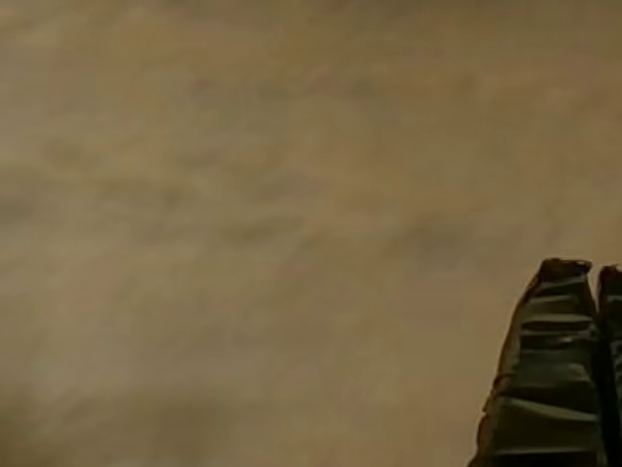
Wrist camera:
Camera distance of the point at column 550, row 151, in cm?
78.6 centimetres or so.

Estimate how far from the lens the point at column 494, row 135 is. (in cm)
It's 78.3 centimetres away.

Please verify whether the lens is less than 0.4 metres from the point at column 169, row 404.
No

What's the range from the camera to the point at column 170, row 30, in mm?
Depth: 764 millimetres.

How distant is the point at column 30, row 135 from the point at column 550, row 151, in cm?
About 39.7 centimetres, straight-line.

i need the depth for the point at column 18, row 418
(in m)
It's about 0.722 metres away.

